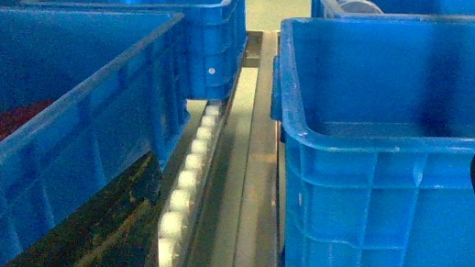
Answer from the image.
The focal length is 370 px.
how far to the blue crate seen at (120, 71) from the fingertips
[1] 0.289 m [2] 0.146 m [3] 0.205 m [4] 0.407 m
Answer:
1
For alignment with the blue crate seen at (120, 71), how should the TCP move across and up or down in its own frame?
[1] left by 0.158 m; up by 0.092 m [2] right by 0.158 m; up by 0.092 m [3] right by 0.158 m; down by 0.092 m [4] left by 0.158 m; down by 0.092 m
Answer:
4
